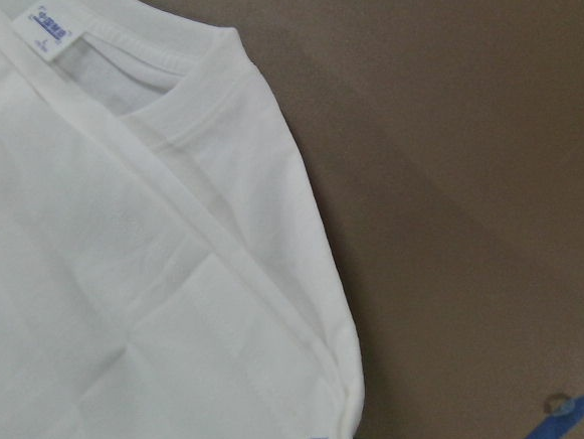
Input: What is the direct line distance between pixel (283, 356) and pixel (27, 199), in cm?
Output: 15.8 cm
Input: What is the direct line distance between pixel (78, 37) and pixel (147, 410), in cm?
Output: 19.0 cm
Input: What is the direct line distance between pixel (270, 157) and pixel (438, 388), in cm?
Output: 13.0 cm
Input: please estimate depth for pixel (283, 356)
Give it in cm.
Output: 19.5 cm
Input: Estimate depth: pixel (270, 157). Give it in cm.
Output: 21.9 cm
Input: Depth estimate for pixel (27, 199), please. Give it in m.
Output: 0.243 m
